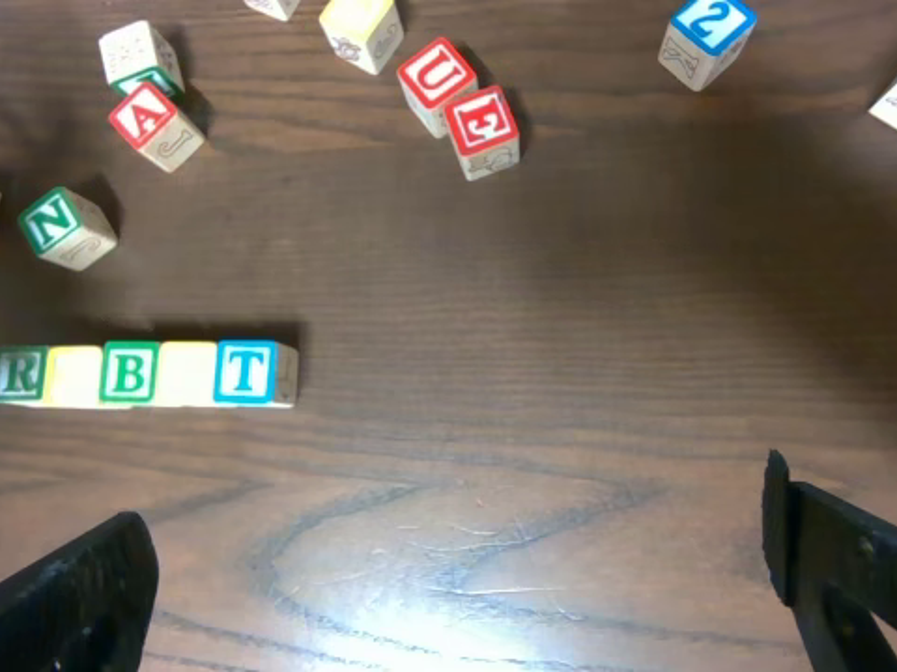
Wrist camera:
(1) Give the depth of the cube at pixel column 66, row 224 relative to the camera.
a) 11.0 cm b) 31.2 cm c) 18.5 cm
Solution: b
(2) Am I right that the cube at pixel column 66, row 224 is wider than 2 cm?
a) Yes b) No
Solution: a
